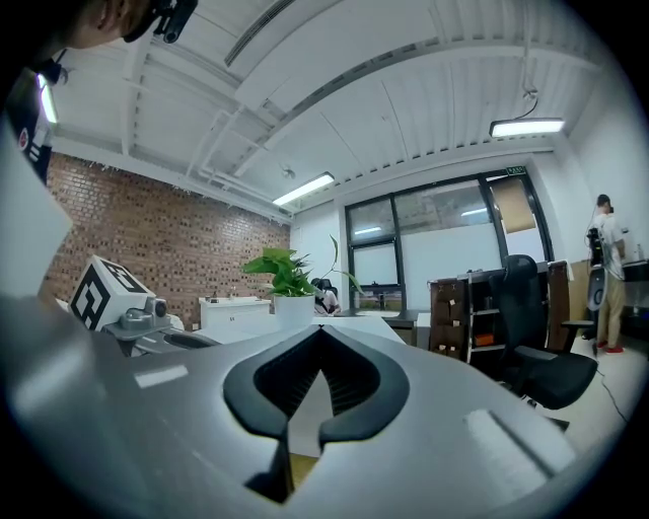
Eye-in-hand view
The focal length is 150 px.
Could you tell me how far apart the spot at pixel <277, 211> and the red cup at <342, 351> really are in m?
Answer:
No red cup in view, so I can't say.
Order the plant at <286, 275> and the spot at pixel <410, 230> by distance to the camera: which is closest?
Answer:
For the plant at <286, 275> versus the spot at pixel <410, 230>, closer to the camera is the plant at <286, 275>.
